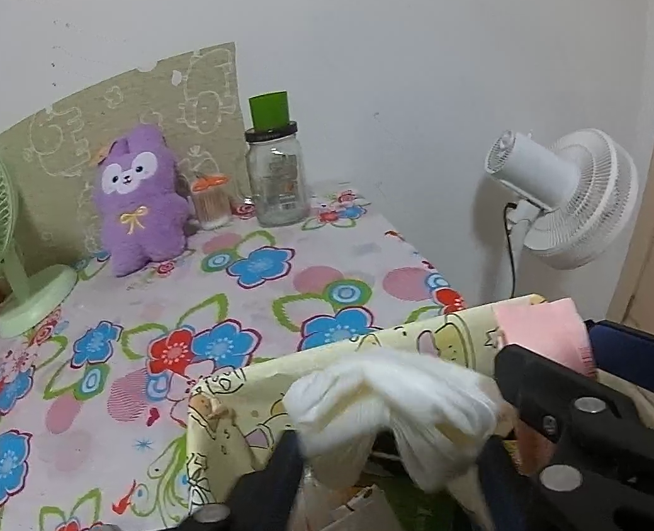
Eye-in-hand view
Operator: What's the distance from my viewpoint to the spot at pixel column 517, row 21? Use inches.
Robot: 23.4
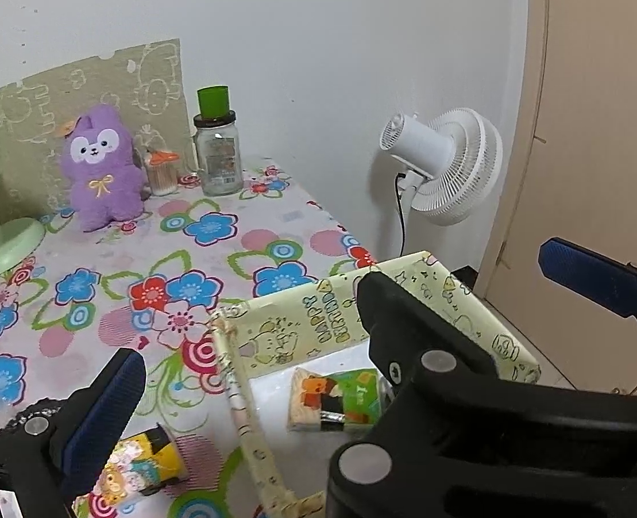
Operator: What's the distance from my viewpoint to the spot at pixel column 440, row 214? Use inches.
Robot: 29.7
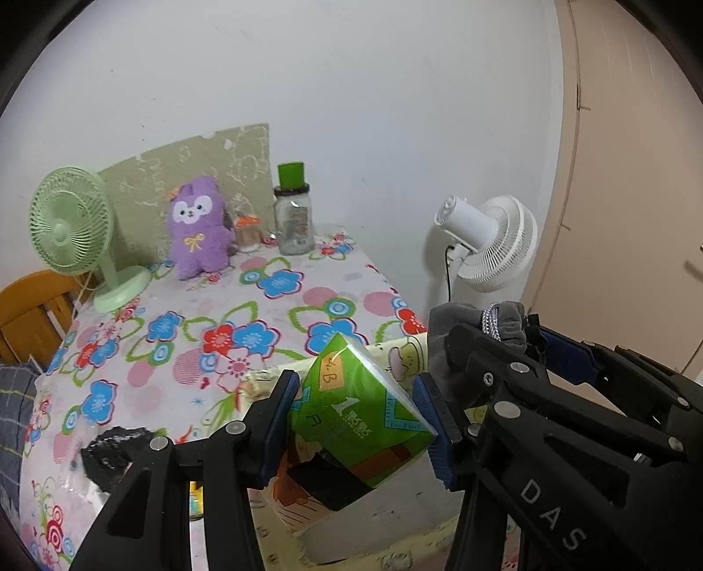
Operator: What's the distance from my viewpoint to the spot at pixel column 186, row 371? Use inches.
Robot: 11.7
